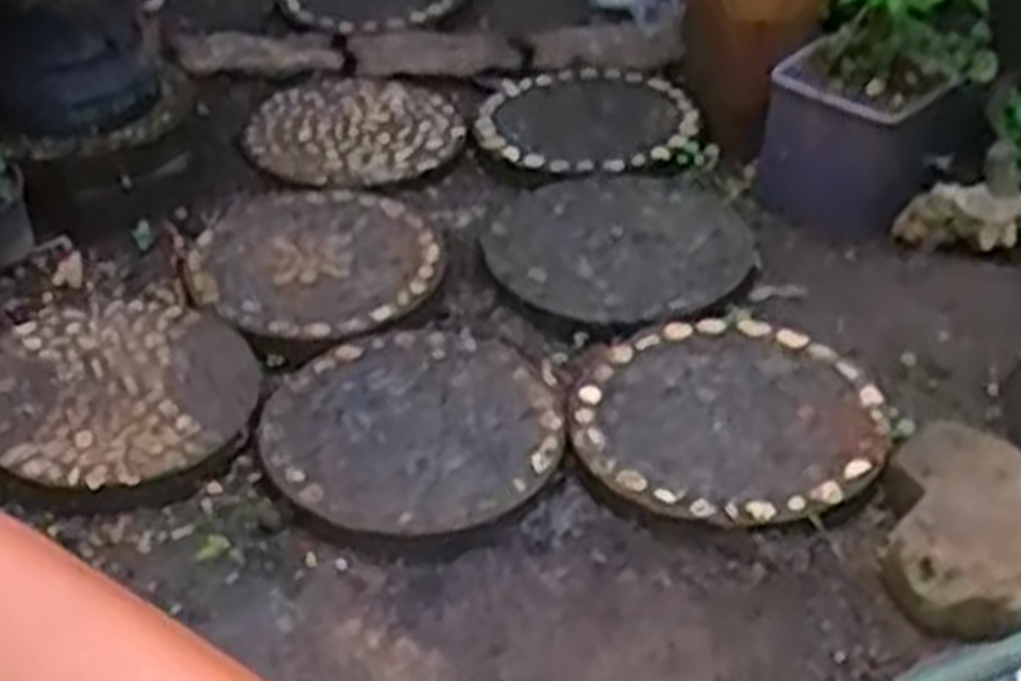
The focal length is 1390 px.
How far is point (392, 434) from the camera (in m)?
1.146
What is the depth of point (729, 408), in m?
1.121
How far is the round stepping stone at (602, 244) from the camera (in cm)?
132.8
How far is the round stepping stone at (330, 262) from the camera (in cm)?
132.6
